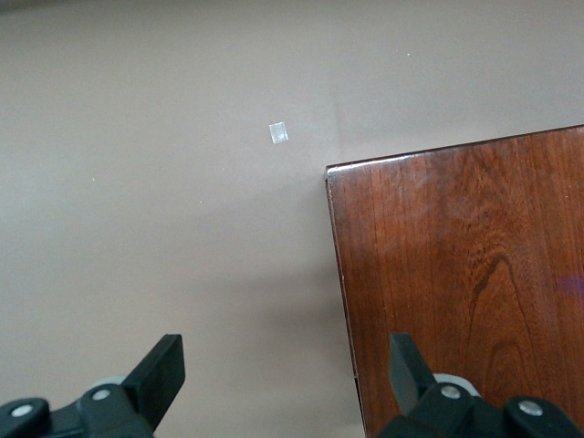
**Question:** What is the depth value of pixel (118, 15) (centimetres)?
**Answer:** Roughly 51.7 cm from the viewpoint.

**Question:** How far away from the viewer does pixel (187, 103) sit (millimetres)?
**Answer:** About 524 mm.

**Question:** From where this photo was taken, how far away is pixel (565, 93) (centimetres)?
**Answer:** About 49.1 cm from the camera.

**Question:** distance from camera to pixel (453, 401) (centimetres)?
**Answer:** Close to 10.0 cm.

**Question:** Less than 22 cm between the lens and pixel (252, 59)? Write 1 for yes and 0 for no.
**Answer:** 0

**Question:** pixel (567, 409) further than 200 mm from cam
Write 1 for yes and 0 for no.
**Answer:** 1

